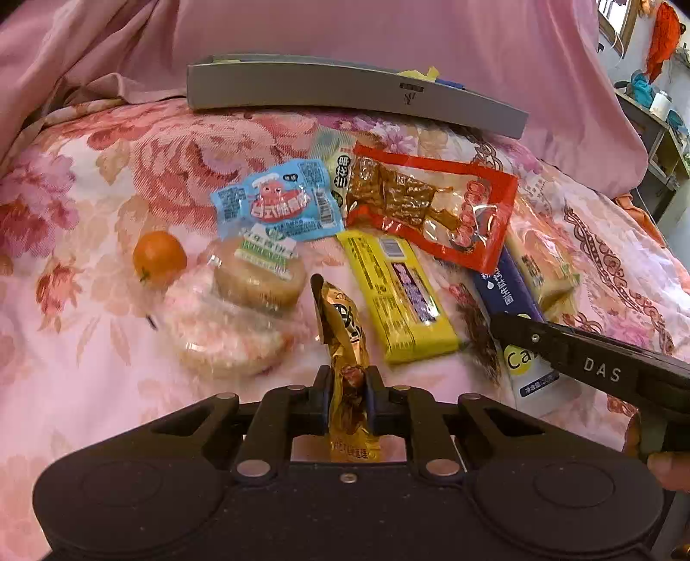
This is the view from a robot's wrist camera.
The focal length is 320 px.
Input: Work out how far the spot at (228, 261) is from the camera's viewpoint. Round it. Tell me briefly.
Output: Roughly 15 cm from the viewpoint.
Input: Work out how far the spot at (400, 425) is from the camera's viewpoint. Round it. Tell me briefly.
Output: Roughly 9 cm from the viewpoint.
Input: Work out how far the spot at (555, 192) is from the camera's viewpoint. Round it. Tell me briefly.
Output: Roughly 34 cm from the viewpoint.
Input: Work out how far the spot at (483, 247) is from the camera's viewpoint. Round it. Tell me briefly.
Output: Roughly 22 cm from the viewpoint.
